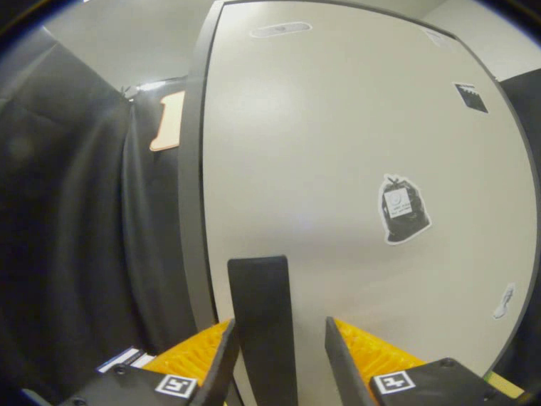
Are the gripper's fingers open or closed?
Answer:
The gripper's fingers are open, with a gap between them.
How much distance separates the camera from the cabinet door at column 364, row 226? Report lengths in millimeters.
Answer:
137 mm
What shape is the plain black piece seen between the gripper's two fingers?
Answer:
A tall rectangle
What's the distance to pixel column 406, row 108 from the camera position? Report lengths in millimeters.
Answer:
146 mm
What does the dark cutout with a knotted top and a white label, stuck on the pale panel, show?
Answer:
A tied black bag
